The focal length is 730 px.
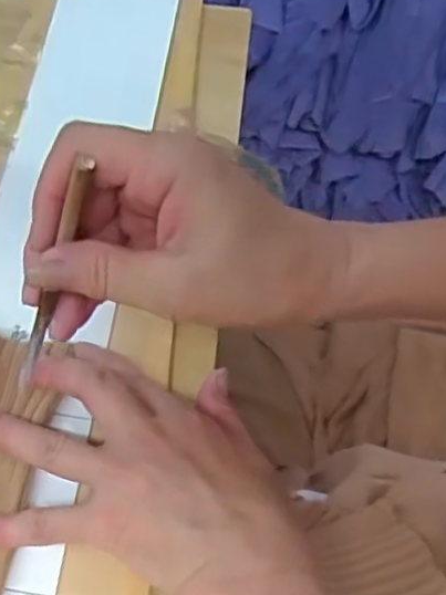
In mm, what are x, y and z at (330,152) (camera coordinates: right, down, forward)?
(154, -209, 1188)

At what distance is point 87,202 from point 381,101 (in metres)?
0.91

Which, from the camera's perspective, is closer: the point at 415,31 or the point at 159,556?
the point at 159,556

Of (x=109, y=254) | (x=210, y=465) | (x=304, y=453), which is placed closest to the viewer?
(x=109, y=254)

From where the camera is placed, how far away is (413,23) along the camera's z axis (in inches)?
41.97

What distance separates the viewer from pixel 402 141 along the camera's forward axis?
3.802 ft

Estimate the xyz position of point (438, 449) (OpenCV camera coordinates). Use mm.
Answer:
(282, 205, 990)

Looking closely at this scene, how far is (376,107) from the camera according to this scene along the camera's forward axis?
112.7 cm

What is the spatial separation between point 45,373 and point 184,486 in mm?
95

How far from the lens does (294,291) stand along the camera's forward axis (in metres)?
0.27

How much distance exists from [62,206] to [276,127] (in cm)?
89.1

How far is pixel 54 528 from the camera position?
0.29 metres

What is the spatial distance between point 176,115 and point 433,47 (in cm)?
72.0

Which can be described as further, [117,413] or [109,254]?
[117,413]

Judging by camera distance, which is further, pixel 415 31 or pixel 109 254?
pixel 415 31

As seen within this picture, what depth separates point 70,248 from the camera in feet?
0.88

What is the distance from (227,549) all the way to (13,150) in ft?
0.89

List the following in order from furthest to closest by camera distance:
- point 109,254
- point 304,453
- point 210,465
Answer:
point 304,453 → point 210,465 → point 109,254

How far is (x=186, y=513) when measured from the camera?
27.9 centimetres

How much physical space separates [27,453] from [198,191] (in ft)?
0.45

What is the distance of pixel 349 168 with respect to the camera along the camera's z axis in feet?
3.96

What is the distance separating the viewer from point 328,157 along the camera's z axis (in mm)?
1195

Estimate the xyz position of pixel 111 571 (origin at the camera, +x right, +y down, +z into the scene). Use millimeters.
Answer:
(-49, 121, 305)
